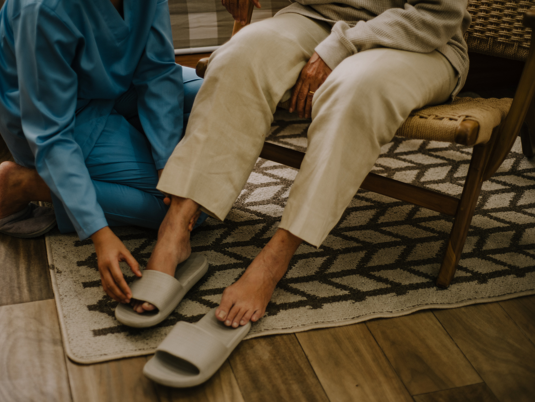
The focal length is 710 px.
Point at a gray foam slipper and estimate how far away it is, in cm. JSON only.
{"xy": [194, 351], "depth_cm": 155.6}
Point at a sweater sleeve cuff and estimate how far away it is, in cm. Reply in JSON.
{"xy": [332, 51], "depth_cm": 181.3}
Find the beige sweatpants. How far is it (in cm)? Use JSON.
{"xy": [331, 130], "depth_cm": 166.4}
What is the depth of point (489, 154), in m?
1.786
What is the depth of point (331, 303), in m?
1.804
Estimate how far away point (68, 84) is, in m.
1.723
